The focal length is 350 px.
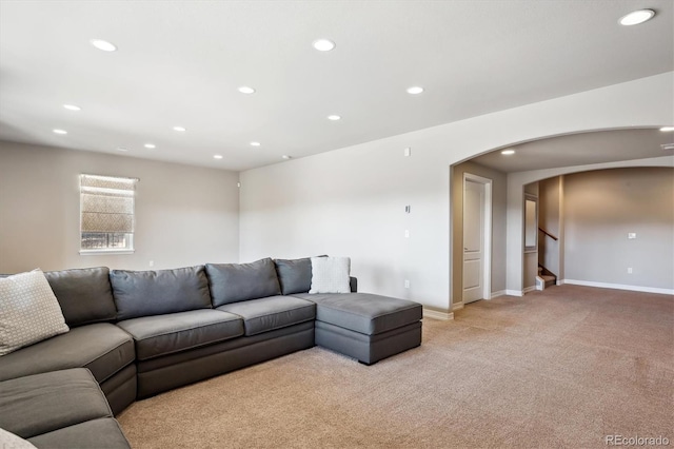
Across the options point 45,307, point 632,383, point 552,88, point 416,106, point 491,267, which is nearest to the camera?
point 45,307

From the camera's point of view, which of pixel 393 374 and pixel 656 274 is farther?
pixel 656 274

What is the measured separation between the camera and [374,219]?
5.60 meters

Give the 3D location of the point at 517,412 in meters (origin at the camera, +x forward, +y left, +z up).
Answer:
(2.38, -1.24, -1.29)

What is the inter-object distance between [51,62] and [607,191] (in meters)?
9.62

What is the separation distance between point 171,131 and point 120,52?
2.46 m

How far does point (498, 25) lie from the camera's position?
2432 millimetres

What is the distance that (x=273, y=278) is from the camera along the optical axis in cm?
394

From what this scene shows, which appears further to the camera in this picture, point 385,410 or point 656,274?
point 656,274

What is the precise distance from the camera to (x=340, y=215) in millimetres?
6141

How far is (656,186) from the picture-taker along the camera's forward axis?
23.0 ft

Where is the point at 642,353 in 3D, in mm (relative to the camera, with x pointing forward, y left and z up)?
(3521, -3099, -1307)

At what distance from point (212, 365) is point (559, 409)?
2.61 meters

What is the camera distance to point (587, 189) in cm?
791

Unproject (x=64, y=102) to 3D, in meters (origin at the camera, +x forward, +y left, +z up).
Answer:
(3.99, 3.12, 1.39)

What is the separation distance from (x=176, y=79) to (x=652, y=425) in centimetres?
461

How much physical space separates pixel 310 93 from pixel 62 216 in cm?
553

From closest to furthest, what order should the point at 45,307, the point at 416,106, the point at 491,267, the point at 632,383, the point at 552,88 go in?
the point at 45,307, the point at 632,383, the point at 552,88, the point at 416,106, the point at 491,267

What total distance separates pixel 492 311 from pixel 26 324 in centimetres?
536

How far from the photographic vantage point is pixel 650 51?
2.72 meters

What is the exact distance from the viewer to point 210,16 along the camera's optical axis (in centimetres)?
233

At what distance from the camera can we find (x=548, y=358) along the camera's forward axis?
3.36 meters

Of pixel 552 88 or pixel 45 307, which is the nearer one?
pixel 45 307
